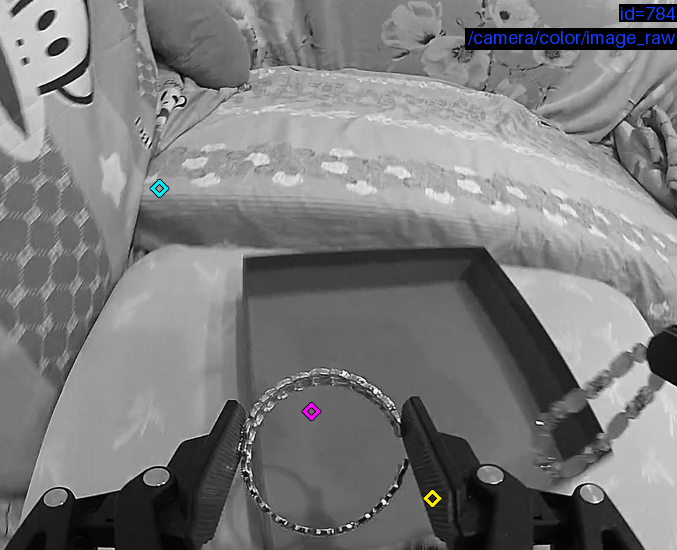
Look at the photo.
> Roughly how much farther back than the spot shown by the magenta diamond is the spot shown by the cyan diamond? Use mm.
160
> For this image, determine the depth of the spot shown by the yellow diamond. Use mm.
78
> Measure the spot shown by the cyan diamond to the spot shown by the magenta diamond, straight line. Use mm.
335
